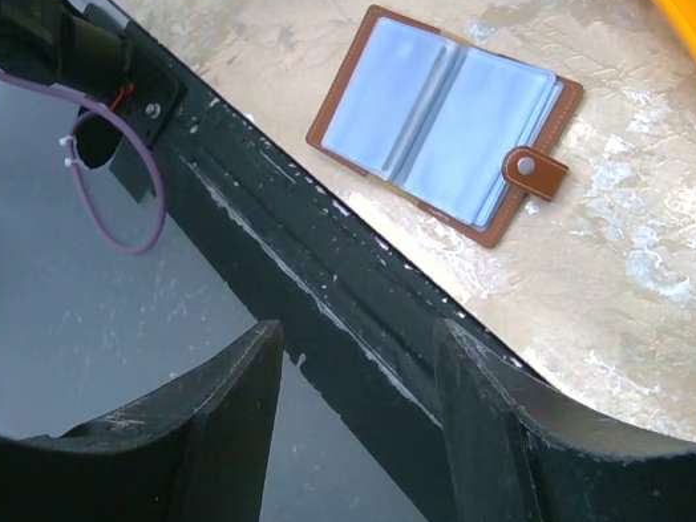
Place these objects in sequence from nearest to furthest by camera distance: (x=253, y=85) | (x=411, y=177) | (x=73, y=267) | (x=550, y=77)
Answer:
(x=550, y=77) < (x=411, y=177) < (x=253, y=85) < (x=73, y=267)

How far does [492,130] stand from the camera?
0.30 m

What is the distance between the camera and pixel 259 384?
0.390 feet

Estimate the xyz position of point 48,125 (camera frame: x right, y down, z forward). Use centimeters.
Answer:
(-33.8, -15.3, 59.4)

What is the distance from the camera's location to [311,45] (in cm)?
39.6

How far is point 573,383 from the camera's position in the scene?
11.00 inches

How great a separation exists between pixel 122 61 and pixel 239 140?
0.535 ft

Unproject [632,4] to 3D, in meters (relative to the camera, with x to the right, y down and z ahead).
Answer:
(0.153, -0.137, 0.275)

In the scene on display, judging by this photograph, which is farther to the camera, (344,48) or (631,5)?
(344,48)

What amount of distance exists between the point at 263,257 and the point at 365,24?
0.593 feet

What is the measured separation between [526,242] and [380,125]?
12.1 cm

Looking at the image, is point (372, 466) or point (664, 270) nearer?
point (664, 270)

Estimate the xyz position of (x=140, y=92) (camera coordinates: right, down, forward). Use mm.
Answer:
(-194, -158, 492)

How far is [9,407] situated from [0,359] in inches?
2.34

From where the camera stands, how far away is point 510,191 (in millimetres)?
299

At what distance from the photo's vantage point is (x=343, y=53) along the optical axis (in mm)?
380

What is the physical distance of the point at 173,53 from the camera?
1.604ft

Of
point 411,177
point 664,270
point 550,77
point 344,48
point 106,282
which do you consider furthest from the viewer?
point 106,282

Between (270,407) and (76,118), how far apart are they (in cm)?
53.2

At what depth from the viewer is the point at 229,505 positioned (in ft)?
0.30

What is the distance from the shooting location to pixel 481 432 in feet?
0.30

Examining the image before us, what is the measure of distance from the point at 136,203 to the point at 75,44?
144mm

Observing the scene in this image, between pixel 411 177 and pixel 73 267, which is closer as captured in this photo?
pixel 411 177
